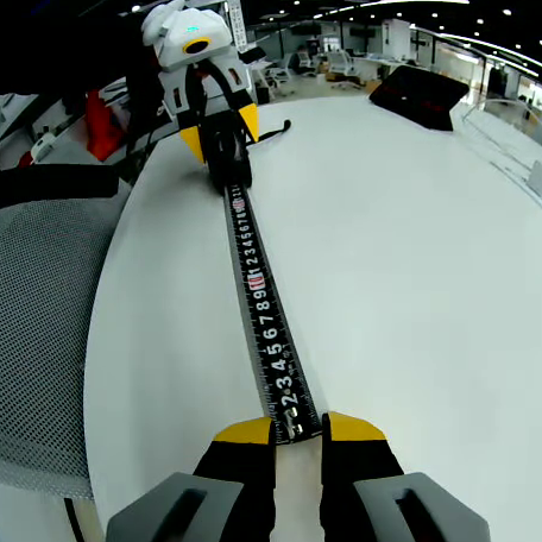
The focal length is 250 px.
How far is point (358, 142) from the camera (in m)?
0.312
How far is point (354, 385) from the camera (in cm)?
13.6
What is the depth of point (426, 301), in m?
0.162
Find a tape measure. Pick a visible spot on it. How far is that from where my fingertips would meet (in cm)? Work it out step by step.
Where the fingertips would meet: at (307, 407), depth: about 12.5 cm
Tape measure: at (285, 392), depth: about 12.5 cm
Forward = object depth - fingertip depth = 12.5 - 12.5 = 0.0 cm
Right of the fingertips: about -1.1 cm
Down from the fingertips: about -0.9 cm
Total distance = sqrt(forward^2 + right^2 + down^2) = sqrt(0.0^2 + (-1.1)^2 + (-0.9)^2) = 1.4 cm
